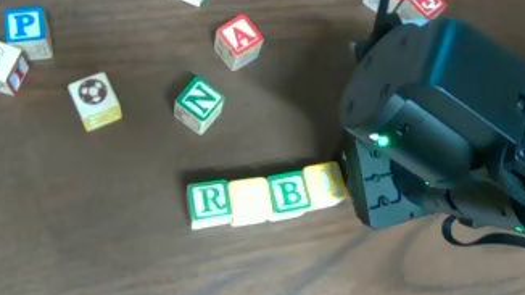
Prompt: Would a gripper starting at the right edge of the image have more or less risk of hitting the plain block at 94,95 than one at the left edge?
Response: less

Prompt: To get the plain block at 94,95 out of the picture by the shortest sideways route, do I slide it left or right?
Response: left

